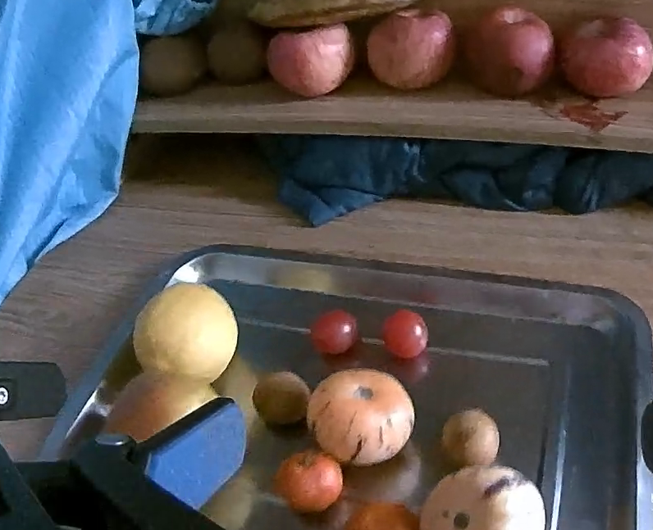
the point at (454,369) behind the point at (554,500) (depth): 7 cm
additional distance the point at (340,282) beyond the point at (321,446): 11 cm
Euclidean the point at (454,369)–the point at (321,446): 9 cm
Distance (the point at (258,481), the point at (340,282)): 14 cm
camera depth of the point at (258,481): 29 cm
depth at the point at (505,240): 41 cm
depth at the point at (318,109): 45 cm
